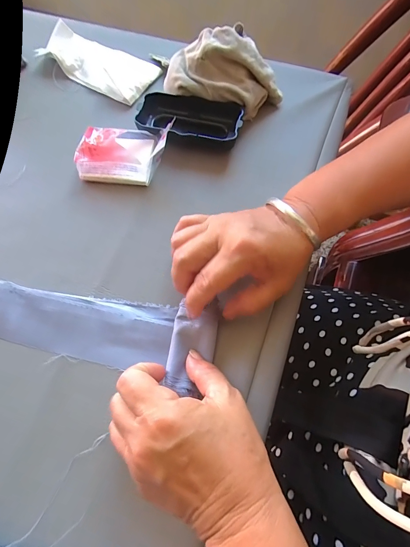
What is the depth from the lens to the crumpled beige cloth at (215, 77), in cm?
32.6
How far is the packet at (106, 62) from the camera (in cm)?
37.5
